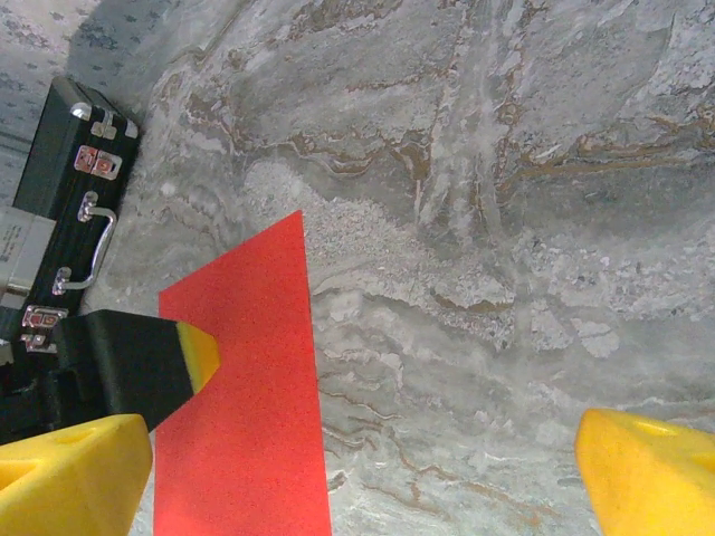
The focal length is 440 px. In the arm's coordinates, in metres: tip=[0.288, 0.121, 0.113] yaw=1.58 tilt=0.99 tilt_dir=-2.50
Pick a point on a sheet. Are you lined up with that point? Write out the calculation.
Sheet: pixel (240, 402)
Where the gripper would land if it went straight down: (539, 416)
Error right in the picture ≈ -0.194 m
Error up in the picture ≈ 0.008 m
Picture right, in the arm's axes = (cos(yaw), sin(yaw)) = (cos(1.58), sin(1.58)) = (-0.009, 1.000)
Picture up, in the arm's axes = (-sin(yaw), cos(yaw)) = (-1.000, -0.009)
Move = error right · picture right + error up · picture up = -0.194 · (-0.009, 1.000) + 0.008 · (-1.000, -0.009) = (-0.006, -0.194) m
Target = tip + move = (0.288, 0.121) + (-0.006, -0.194) = (0.282, -0.073) m
Distance to move = √((-0.006)² + (-0.194)²) = 0.194 m
Lined up (within 0.02 m)? 0.194 ≥ 0.02, so no
